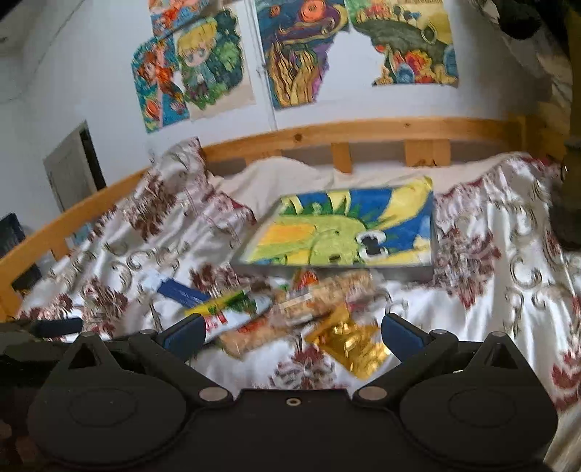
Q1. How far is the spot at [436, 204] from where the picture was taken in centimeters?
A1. 48.1 cm

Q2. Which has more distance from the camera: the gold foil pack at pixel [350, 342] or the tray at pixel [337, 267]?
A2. The tray

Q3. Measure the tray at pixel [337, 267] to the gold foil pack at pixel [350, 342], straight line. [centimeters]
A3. 13.9 cm

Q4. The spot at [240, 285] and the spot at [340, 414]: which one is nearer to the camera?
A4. The spot at [340, 414]

